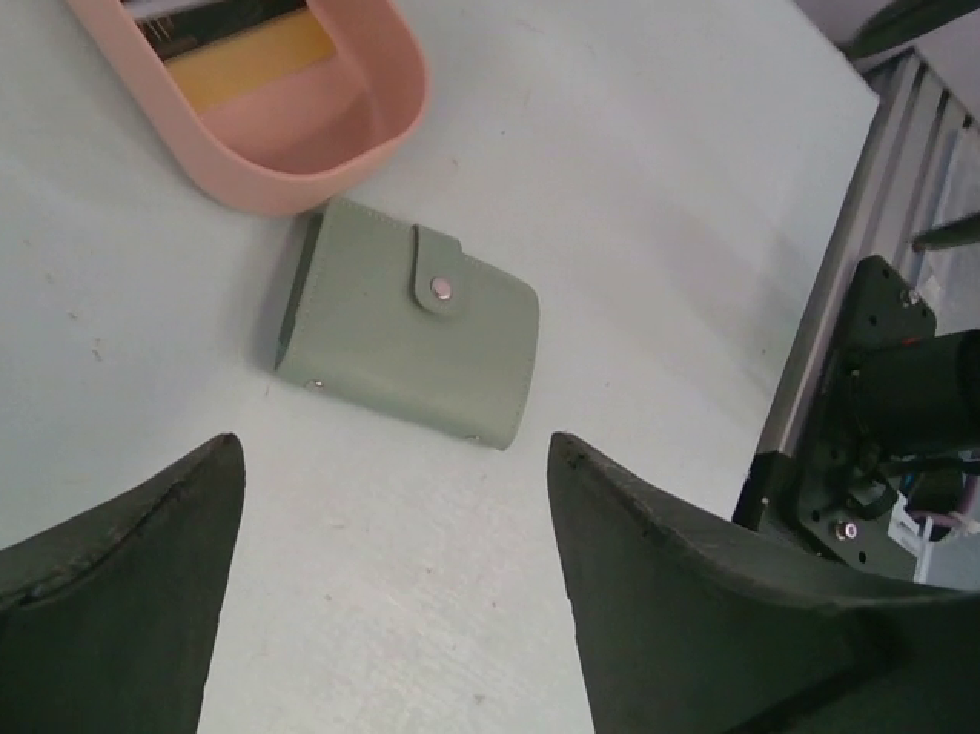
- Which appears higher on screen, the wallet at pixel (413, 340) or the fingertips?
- The wallet at pixel (413, 340).
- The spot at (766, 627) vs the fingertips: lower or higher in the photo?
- Lower.
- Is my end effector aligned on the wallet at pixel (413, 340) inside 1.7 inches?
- no
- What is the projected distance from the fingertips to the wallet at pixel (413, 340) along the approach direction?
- Roughly 96 millimetres.
